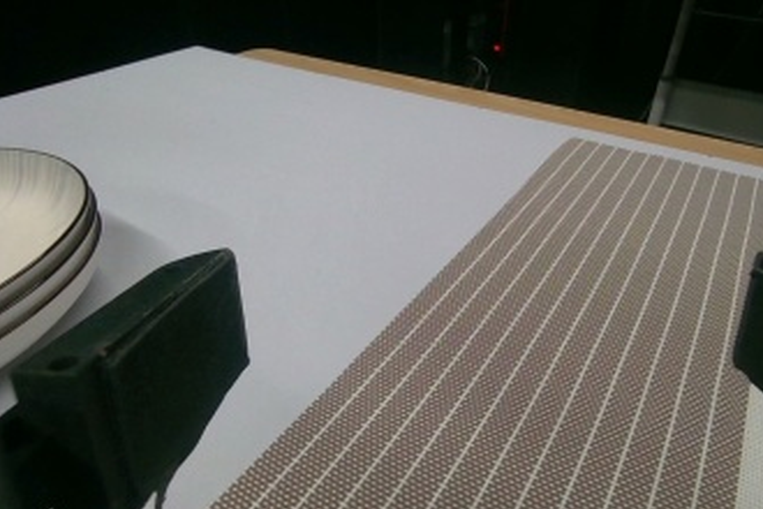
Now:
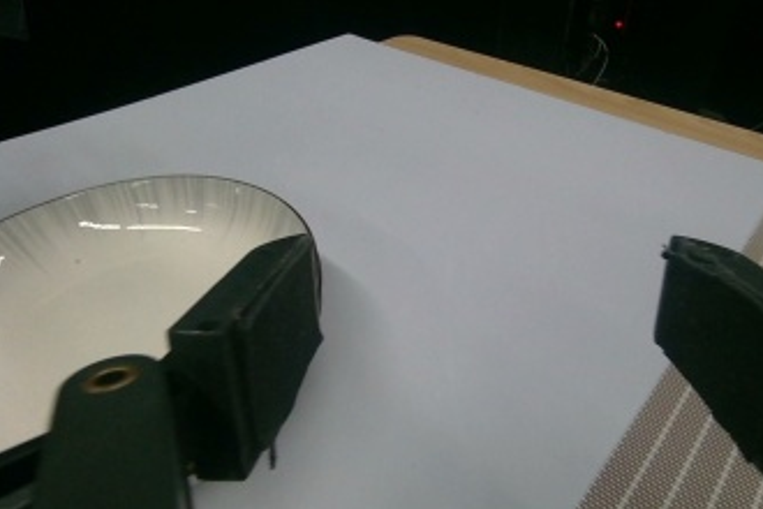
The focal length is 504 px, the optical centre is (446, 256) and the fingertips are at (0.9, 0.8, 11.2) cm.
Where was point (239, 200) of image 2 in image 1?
[24, 167]
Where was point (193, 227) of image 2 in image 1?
out of view
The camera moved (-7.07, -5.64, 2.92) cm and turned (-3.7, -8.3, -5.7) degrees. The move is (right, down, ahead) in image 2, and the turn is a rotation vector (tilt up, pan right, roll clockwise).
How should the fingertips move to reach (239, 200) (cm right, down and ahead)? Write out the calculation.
Same point in image 1: (24, 167)
Lens distortion: small
Corrected for the turn = (24, 167) rotated by (3.7, 8.3, 5.7) degrees = (141, 109)
Disparity in x = 141 - 239 = -98 px
Pixels from centre = 141 - 446 = -305 px
Depth = (focal length × move right - pixels from centre × move ahead) / disparity = (504 × (-7.07) - (-305) × 2.92) / (-98) = (-3563.28 - (-890.6)) / (-98) = -2672.68 / (-98) = 27.3 cm
Right of the camera = (x - centre x) × depth / focal length = (239 - 446) × 27.3 / 504 = -11.2 cm
Down from the camera = (y - centre y) × depth / focal length = (200 - 256) × 27.3 / 504 = -3.0 cm
Offset = (right, down, depth) - fingertips = (-11.2, -3.0, 27.3) - (0.9, 0.8, 11.2) = (-12.1, -3.8, 16.1) cm
Between the fingers? no
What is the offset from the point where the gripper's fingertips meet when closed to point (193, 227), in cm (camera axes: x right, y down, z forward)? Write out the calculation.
Same point in image 1: out of view, so can't triangulate
Estimated depth ≈ 27.4 cm
Right of the camera ≈ -13.9 cm
Down from the camera ≈ -1.5 cm
Offset = (right, down, depth) - fingertips = (-13.9, -1.5, 27.4) - (0.9, 0.8, 11.2) = (-14.8, -2.3, 16.2) cm
Between the fingers? no
